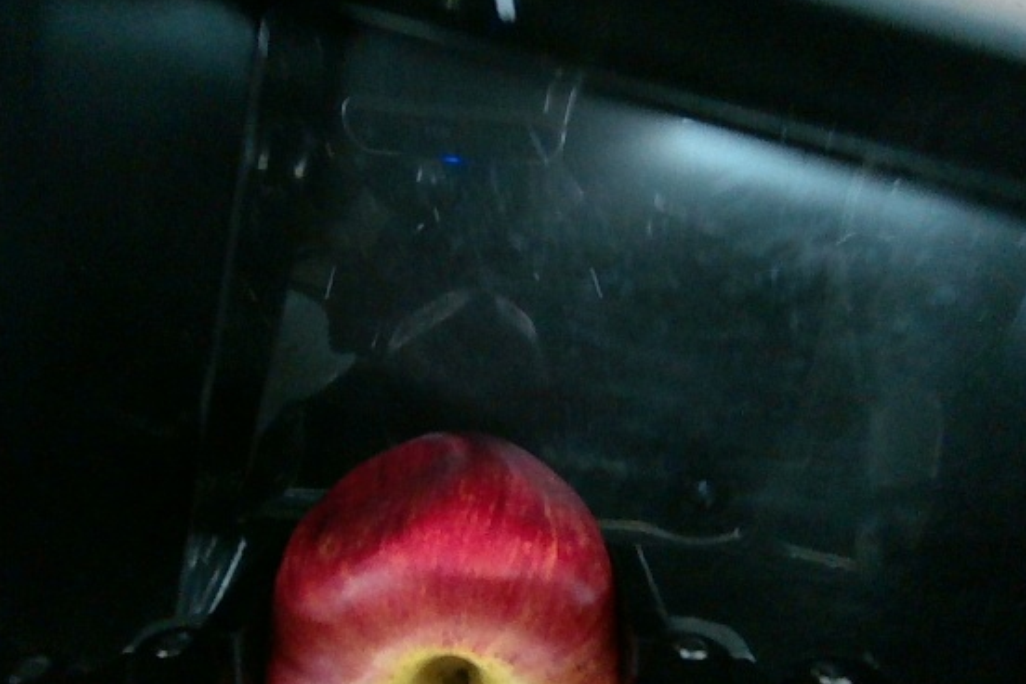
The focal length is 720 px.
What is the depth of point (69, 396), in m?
0.135
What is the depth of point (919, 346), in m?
0.209
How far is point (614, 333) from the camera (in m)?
0.206
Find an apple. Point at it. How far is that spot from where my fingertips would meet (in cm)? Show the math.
Where the fingertips would meet: pixel (451, 598), depth ≈ 16.4 cm
Apple: pixel (447, 632), depth ≈ 12.4 cm
Ahead = object depth − fingertip depth = 12.4 − 16.4 = -4.0 cm
Right of the fingertips ≈ 0.2 cm
Down from the fingertips ≈ -0.9 cm
Distance = √(ahead² + right² + down²) = √((-4.0)² + 0.2² + (-0.9)²) = 4.1 cm
